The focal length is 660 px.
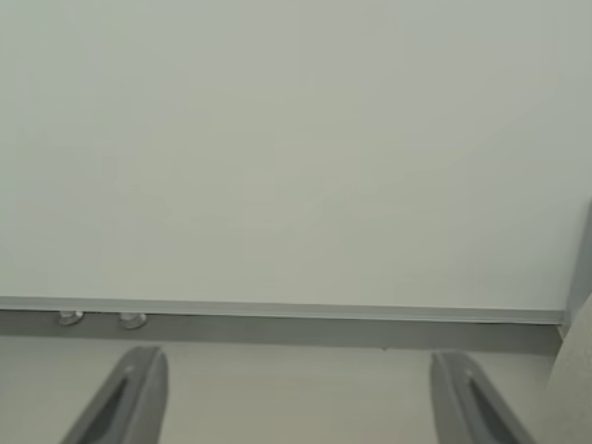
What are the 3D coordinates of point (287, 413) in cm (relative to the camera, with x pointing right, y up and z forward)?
(-1.0, -22.0, 73.6)

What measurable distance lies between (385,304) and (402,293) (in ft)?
0.083

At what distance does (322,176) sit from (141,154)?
0.197 m

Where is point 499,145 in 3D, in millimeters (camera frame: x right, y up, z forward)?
(204, 74, 685)

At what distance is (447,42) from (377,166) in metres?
0.136

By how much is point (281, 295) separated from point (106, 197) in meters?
0.233

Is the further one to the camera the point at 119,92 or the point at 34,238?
the point at 34,238

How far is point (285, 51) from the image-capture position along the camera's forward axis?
0.664m

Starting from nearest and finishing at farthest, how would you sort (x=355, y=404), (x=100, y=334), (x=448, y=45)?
(x=448, y=45), (x=355, y=404), (x=100, y=334)

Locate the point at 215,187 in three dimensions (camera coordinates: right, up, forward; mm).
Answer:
(-88, 36, 736)

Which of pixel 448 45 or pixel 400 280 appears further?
pixel 400 280

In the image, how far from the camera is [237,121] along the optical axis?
0.701 meters

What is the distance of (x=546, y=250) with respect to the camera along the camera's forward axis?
2.403 feet

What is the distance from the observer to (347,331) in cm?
86.3

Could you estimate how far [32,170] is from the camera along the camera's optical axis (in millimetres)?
748

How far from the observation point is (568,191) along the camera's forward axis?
69.9 centimetres

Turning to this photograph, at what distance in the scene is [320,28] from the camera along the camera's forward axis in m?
0.652

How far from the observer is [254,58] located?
0.670 metres

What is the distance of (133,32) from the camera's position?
2.196ft

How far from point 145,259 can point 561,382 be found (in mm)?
495

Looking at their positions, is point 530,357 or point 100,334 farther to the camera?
point 100,334

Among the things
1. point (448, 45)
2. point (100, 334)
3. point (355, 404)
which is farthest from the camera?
point (100, 334)

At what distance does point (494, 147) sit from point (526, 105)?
4.9 cm
